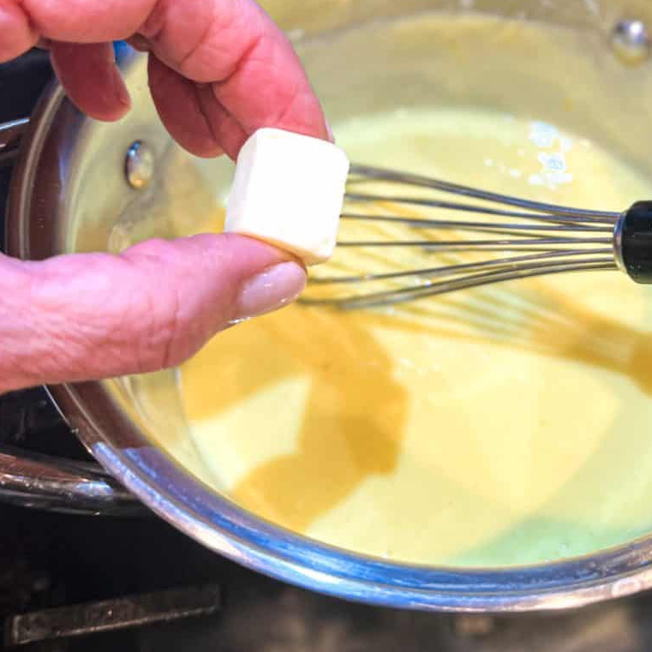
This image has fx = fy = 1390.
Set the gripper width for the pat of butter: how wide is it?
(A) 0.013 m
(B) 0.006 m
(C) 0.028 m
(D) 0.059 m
(C)
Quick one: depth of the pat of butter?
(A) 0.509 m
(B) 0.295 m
(B)
